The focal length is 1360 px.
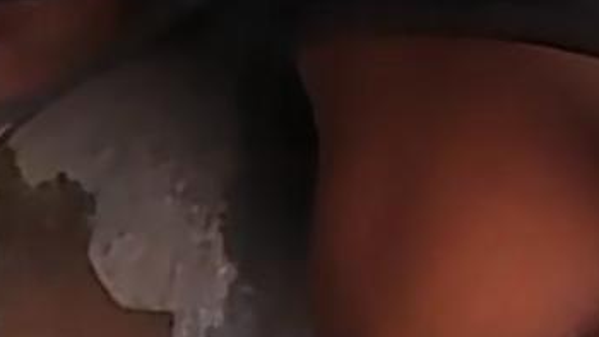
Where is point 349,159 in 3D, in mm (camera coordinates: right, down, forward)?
(14, -2, 378)

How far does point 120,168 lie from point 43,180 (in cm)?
4.2

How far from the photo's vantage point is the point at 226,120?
2.487 feet

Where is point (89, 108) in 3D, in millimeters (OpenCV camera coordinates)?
(-116, -33, 762)

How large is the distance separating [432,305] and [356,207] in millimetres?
52

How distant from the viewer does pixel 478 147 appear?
0.342 m

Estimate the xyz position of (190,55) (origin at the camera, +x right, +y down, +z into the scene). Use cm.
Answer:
(-6.1, -6.3, 77.3)

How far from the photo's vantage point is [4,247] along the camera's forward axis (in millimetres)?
723

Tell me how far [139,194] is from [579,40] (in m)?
0.411

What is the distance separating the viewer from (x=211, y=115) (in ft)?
2.488

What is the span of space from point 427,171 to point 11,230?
430 millimetres

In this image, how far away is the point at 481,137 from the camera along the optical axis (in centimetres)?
34.4

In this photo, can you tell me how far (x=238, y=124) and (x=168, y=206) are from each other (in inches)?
2.40

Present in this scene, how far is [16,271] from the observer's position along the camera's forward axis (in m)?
0.716

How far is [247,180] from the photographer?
742 mm

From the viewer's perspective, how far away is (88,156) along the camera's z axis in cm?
75.0

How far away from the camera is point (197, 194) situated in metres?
0.740
